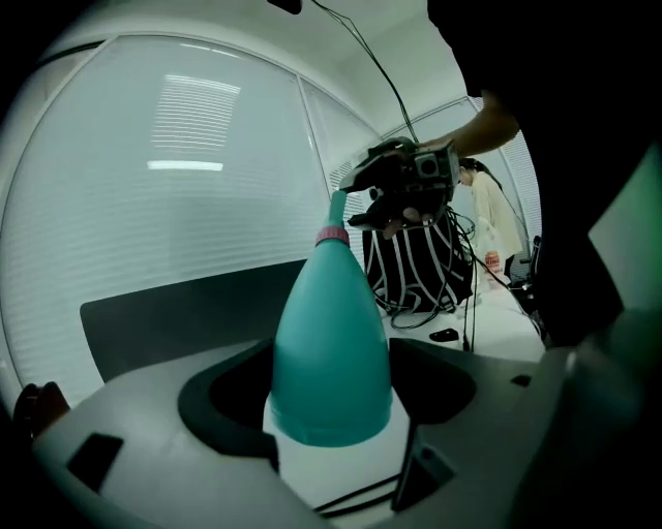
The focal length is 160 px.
Q: how far apart the spot at pixel (259,266) and the spot at pixel (233,165)
(in m)
A: Approx. 0.357 meters.
Q: Please tell me the depth of the spot at pixel (237,154) as seen from the camera. (in m)
A: Approx. 0.434 meters.
Q: Can you estimate how far the spot at pixel (331,400) is from the spot at pixel (365,245)? (in m)
A: Approx. 0.527 meters.
